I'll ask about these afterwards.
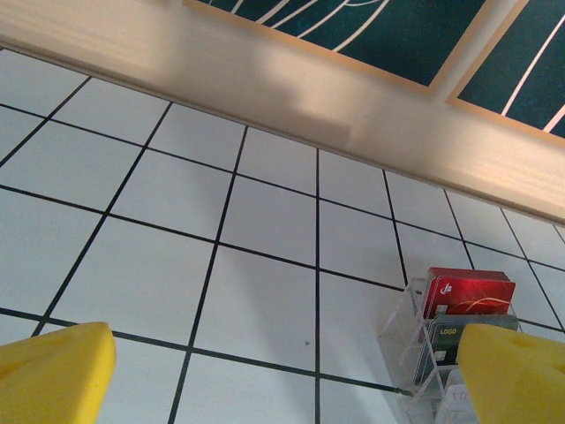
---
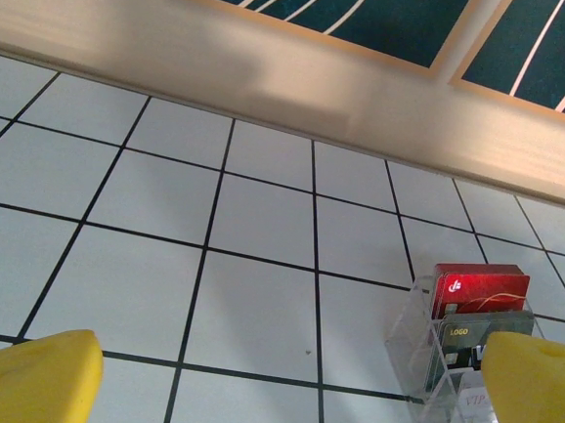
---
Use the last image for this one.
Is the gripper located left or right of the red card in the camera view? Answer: Left
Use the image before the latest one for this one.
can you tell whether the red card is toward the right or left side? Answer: Right
